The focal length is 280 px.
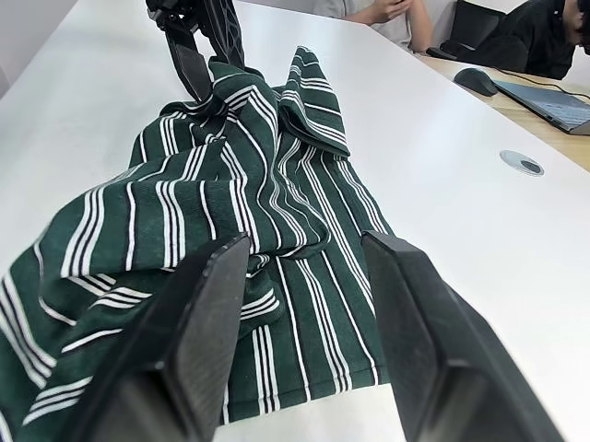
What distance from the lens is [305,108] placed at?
0.874ft

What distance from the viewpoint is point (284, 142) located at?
0.257m

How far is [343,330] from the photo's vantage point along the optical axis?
15.7 cm

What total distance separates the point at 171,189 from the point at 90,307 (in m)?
0.066

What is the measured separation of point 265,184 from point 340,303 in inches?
3.53

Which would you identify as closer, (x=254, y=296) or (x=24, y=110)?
(x=254, y=296)

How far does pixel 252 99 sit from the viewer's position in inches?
7.98

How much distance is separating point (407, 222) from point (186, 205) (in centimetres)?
18.5

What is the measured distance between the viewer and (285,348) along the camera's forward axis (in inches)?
5.71

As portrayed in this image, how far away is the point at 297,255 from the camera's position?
0.586 ft

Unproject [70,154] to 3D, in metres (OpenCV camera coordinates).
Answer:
(-0.188, -0.066, 0.231)

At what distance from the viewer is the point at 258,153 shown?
0.189 metres

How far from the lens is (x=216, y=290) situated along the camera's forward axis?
0.070 meters

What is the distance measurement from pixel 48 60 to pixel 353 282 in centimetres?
44.8

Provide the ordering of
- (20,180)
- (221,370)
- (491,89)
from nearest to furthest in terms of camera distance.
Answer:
(221,370) → (20,180) → (491,89)

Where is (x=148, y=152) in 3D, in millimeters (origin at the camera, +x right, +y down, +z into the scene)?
(-115, -63, 216)

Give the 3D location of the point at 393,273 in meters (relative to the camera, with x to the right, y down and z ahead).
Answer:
(0.024, 0.010, 0.071)

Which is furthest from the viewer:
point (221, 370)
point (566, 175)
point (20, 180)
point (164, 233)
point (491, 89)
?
point (491, 89)

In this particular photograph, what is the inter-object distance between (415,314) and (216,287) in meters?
0.047

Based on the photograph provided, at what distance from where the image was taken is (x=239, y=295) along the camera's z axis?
90mm

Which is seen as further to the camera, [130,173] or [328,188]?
[328,188]

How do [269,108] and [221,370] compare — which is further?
[269,108]

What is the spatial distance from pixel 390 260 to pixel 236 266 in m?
0.046
